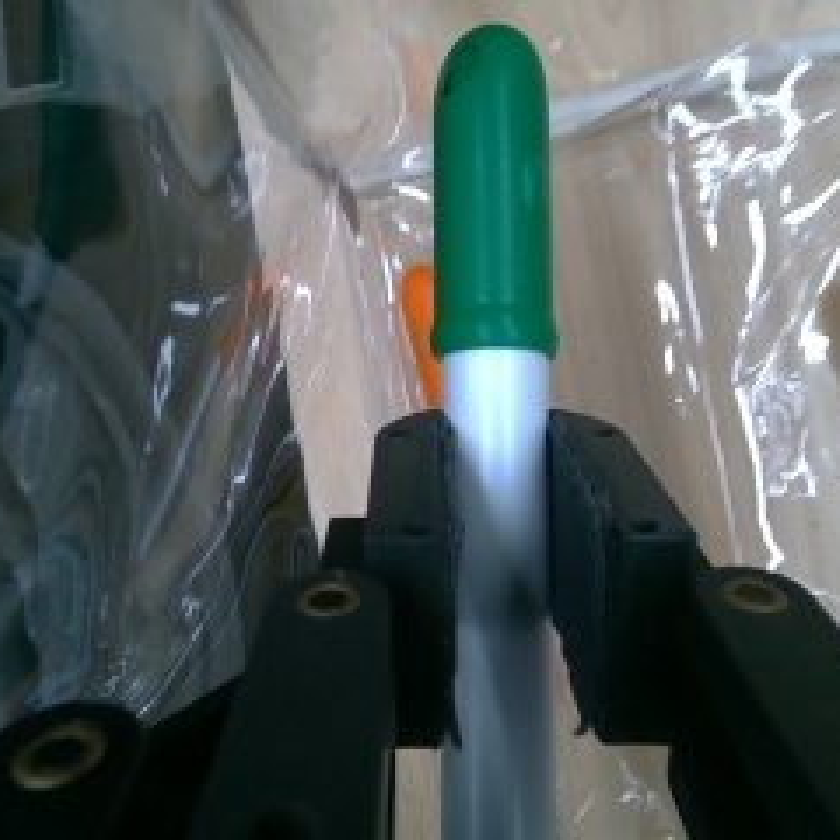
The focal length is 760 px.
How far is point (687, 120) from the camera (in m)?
0.232
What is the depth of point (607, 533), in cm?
7.9
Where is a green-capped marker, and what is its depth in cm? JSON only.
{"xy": [491, 211], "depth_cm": 11.5}
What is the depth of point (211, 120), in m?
0.254
